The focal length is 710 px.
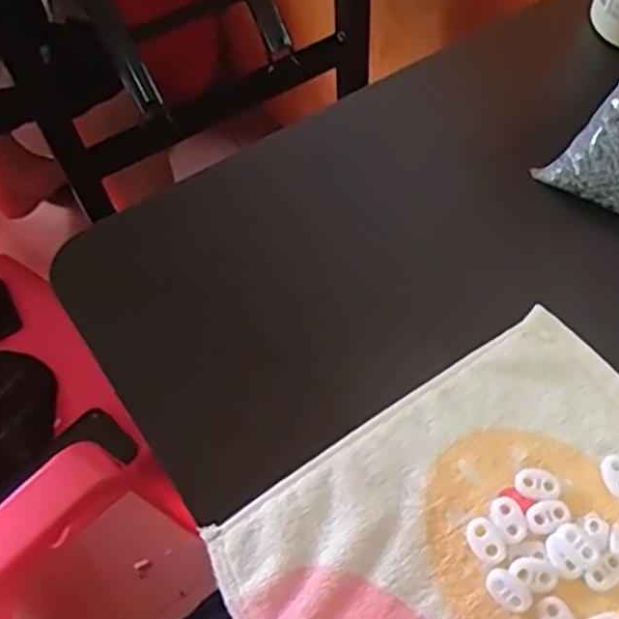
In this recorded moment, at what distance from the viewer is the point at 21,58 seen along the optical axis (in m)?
0.89

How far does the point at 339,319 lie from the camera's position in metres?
0.56

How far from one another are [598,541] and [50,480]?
0.47 metres

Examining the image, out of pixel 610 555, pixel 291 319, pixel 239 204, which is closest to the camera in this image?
pixel 610 555

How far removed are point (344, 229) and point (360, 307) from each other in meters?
0.07

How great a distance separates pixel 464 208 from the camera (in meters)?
0.54

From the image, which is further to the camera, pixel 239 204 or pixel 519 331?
pixel 239 204

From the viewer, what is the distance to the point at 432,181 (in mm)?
524

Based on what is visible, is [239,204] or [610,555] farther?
[239,204]

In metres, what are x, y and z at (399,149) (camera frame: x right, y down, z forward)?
(0.065, -0.112, 0.500)

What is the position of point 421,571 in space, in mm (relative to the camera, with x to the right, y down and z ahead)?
(54, 124, 324)

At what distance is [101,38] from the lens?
0.92m

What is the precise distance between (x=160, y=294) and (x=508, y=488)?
25.3 centimetres

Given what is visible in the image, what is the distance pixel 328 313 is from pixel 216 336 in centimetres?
8.9

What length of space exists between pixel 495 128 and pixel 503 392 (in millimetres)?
242

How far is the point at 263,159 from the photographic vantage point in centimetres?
44.8

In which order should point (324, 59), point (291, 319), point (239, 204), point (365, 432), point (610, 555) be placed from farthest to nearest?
point (324, 59)
point (291, 319)
point (239, 204)
point (365, 432)
point (610, 555)

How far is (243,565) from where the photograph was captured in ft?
1.09

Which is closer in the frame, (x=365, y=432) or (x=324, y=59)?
(x=365, y=432)

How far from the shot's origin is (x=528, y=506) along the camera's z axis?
0.33 meters

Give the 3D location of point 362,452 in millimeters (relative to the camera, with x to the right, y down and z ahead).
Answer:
(28, 73, 355)

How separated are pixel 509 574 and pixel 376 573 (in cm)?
6.2

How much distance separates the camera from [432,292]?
567 millimetres
